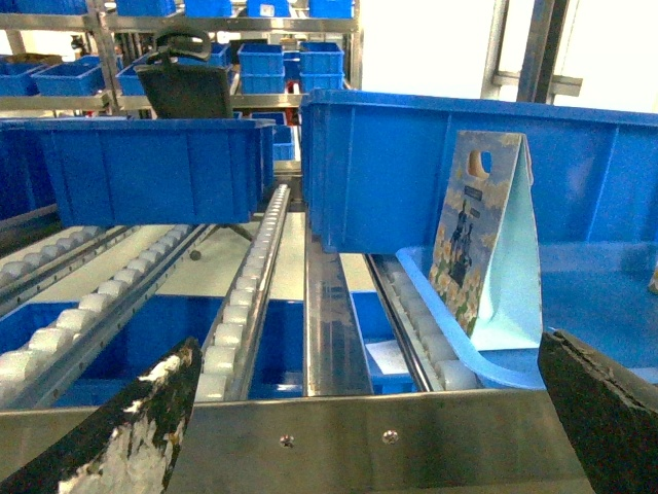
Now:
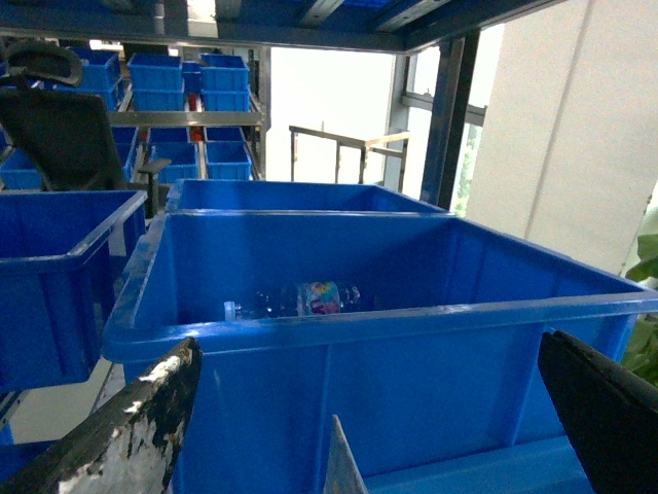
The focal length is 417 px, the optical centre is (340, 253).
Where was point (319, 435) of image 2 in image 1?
[438, 191]
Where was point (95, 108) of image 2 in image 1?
[219, 78]
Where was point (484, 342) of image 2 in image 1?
[565, 135]
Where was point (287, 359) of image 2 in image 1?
[422, 120]
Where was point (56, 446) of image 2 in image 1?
on the gripper
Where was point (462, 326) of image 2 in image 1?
[547, 113]
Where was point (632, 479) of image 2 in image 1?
on the gripper
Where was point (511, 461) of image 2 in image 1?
[586, 245]
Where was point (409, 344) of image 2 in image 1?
[507, 125]
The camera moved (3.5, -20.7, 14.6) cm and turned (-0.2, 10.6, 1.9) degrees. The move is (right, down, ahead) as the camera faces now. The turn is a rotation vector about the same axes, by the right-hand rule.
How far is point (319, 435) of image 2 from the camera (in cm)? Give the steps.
Same point in image 1: (438, 191)
Lens distortion: small
Without the rotation = (438, 191) rotated by (0.2, -10.6, -1.9) degrees = (357, 189)
Shift in y = 189 - 435 = -246 px
Pixels from centre = 189 - 253 = -64 px
Depth = (focal length * move down - pixels from centre * move ahead) / shift = (417 * (-20.7) - (-64) * 14.6) / (-246) = (-8631.9 - (-934.4)) / (-246) = -7697.5 / (-246) = 31.3 cm
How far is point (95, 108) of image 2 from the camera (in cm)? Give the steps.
Same point in image 1: (219, 78)
Lens distortion: small
Without the rotation = (219, 78) rotated by (0.2, -10.6, -1.9) degrees = (123, 68)
Shift in y = 68 - 108 = -40 px
Pixels from centre = 68 - 253 = -185 px
Depth = (focal length * move down - pixels from centre * move ahead) / shift = (417 * (-20.7) - (-185) * 14.6) / (-40) = (-8631.9 - (-2701)) / (-40) = -5930.9 / (-40) = 148.3 cm
